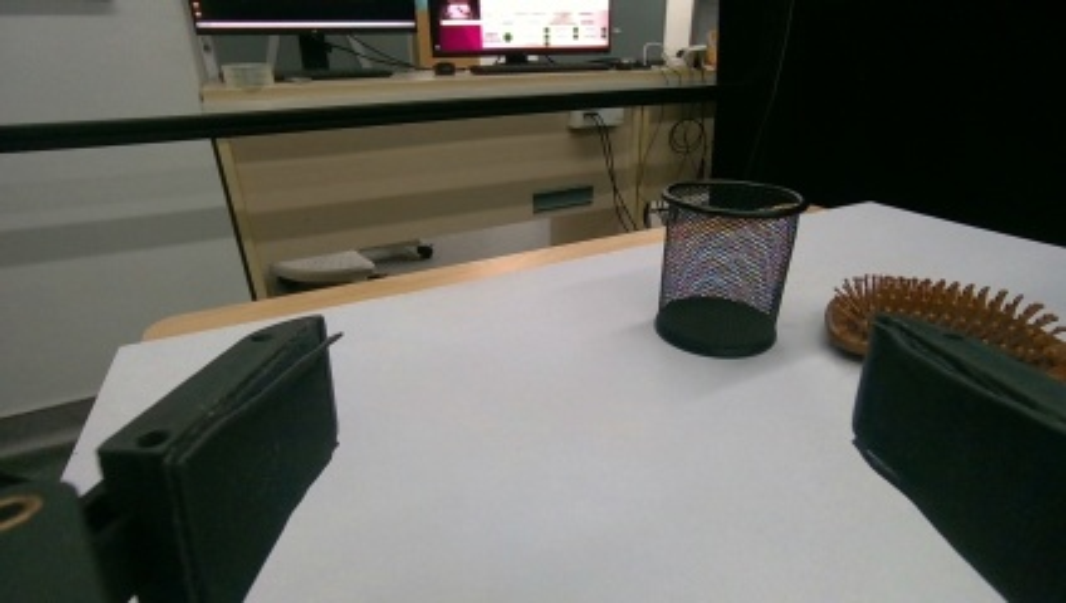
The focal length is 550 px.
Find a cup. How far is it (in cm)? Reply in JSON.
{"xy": [727, 267], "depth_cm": 33.4}
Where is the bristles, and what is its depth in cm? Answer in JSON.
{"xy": [954, 310], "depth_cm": 35.8}
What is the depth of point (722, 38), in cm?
143.5
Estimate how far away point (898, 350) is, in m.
0.08
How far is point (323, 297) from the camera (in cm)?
50.8
